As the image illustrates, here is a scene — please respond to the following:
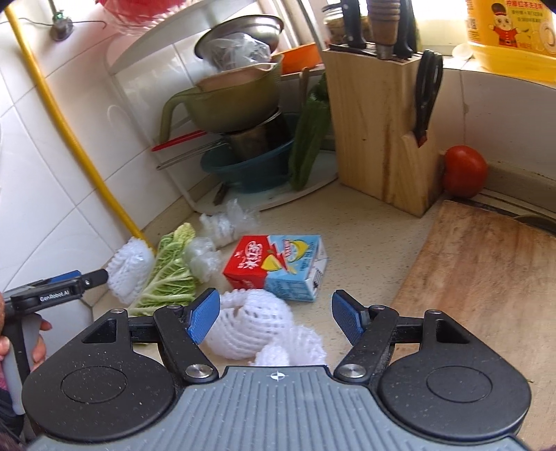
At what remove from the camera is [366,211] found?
347 millimetres

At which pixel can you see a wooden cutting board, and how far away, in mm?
(479,277), 193 mm

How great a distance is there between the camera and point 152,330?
0.080m

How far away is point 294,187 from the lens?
16.34 inches

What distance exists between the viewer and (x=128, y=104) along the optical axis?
1.198 ft

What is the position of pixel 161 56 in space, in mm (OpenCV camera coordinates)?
(-233, -357, 374)

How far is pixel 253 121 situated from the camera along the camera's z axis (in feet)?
1.264

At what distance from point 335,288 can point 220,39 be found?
0.390m

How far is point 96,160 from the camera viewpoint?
1.224 ft

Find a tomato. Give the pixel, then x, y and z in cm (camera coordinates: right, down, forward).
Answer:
(464, 171), at (22.7, -8.3, 25.4)

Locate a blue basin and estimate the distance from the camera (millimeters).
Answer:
(251,166), 392 millimeters

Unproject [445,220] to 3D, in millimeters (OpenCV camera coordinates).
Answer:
(191, -21, 255)

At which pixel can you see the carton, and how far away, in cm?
(278, 266), 27.8 cm

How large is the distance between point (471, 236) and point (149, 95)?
55.6 centimetres

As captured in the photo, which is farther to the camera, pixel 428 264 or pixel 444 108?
pixel 444 108

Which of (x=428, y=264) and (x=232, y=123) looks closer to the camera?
(x=428, y=264)

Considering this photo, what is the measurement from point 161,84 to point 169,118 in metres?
0.097

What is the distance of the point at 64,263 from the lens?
37.9cm

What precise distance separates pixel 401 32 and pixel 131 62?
0.425m

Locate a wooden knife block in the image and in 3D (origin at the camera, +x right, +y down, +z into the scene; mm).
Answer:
[379,132], at (116, -124, 271)

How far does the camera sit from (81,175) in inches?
14.27

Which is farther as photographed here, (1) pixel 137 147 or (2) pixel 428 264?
(1) pixel 137 147
